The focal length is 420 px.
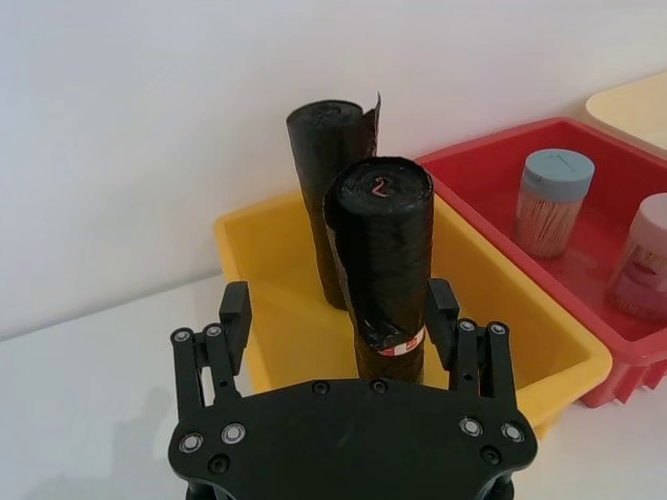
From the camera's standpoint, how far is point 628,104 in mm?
472

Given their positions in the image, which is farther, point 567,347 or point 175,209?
point 175,209

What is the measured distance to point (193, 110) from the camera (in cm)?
32.6

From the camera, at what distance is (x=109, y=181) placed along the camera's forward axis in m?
0.325

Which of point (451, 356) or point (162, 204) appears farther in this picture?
point (162, 204)

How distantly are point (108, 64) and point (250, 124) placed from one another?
0.112m

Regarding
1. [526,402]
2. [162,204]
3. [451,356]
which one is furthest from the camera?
[162,204]

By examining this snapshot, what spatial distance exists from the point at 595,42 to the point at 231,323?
0.482 m

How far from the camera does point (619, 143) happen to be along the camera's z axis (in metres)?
0.387

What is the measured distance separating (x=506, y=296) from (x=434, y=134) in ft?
0.669

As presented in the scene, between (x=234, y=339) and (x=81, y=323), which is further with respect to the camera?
(x=81, y=323)

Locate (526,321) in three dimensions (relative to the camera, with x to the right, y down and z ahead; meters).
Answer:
(0.129, 0.048, 0.275)

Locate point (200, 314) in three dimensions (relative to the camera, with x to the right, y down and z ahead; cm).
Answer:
(-12.3, 5.9, 37.9)

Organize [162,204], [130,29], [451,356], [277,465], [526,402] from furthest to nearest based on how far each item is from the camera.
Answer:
1. [162,204]
2. [130,29]
3. [526,402]
4. [451,356]
5. [277,465]

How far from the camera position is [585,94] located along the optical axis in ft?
1.524

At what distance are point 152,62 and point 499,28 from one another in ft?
1.012

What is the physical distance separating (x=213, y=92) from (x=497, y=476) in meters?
0.320

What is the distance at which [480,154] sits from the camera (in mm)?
423

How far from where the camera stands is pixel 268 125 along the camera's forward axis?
0.358 metres

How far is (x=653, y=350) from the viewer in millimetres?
234

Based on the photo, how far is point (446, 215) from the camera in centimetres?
34.0

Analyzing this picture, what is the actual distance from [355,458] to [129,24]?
0.299 m

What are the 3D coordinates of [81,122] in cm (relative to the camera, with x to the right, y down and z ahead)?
(-17.9, -9.1, 29.1)
